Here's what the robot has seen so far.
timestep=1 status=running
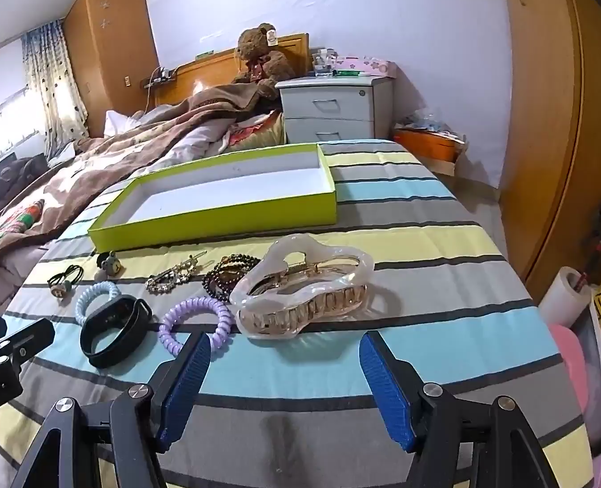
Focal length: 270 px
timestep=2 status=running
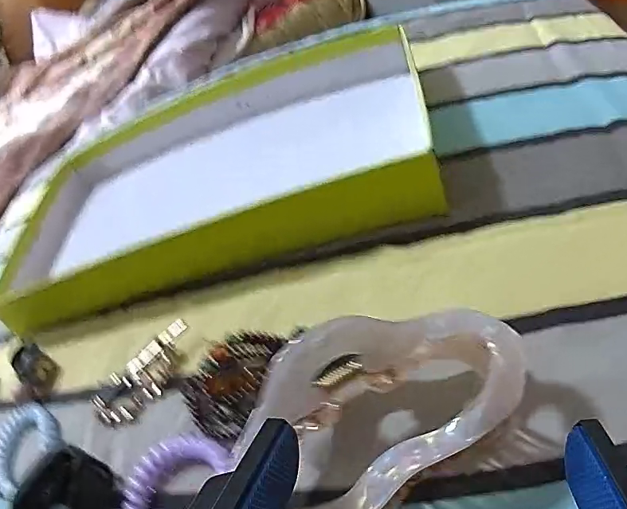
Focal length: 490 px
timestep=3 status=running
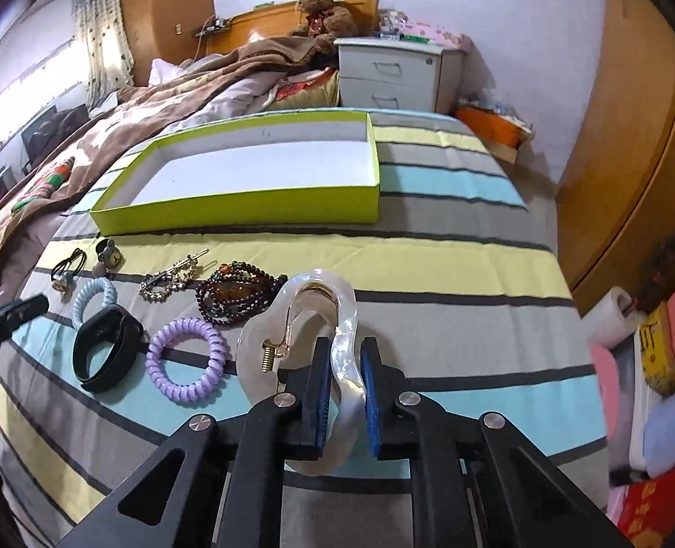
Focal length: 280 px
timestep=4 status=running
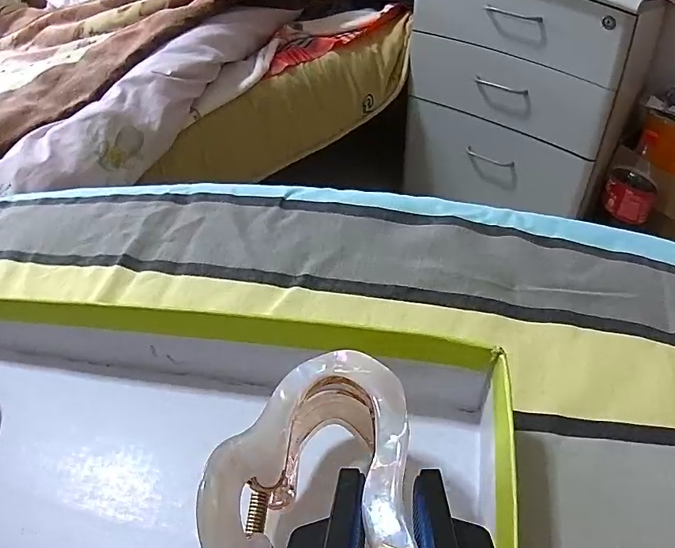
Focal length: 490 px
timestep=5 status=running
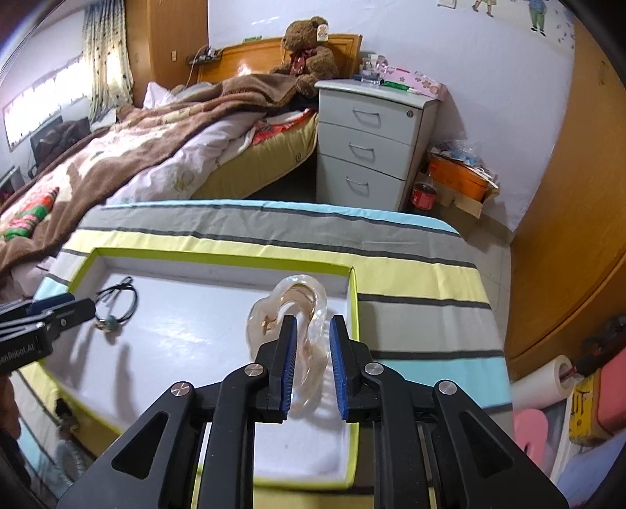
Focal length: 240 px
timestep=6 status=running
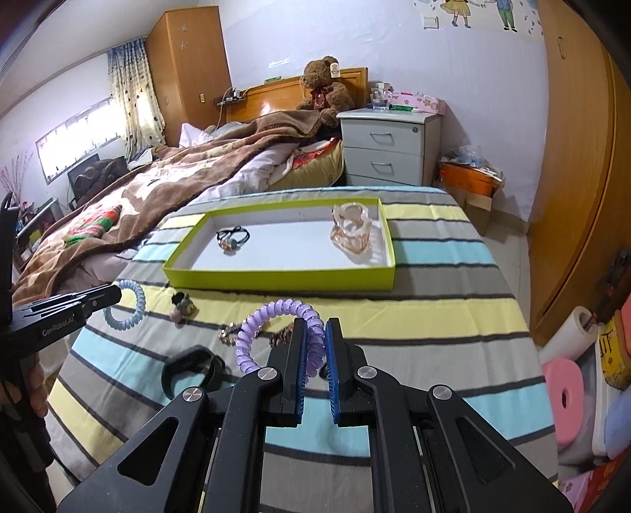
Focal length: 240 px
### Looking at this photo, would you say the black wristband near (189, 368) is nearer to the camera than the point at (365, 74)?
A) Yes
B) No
A

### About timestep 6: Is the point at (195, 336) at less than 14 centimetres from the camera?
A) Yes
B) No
B

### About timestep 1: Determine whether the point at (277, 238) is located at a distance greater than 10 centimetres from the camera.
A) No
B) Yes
B

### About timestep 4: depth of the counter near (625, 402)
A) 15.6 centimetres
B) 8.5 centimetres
A

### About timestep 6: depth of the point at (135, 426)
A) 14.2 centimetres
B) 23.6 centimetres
A

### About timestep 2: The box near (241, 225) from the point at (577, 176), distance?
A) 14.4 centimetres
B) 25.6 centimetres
A

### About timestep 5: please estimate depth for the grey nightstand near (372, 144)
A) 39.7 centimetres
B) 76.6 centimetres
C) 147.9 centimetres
B

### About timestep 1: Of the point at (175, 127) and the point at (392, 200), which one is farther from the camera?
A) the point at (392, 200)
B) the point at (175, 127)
B

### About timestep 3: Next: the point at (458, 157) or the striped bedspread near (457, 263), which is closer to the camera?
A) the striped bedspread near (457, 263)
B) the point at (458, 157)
A

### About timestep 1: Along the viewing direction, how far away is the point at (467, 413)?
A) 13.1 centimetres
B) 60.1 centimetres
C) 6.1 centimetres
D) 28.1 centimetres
C

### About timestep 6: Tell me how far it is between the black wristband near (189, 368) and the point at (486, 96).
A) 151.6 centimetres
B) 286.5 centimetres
A

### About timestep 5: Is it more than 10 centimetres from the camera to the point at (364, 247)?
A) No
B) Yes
B

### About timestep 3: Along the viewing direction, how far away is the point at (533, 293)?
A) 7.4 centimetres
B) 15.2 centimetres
B

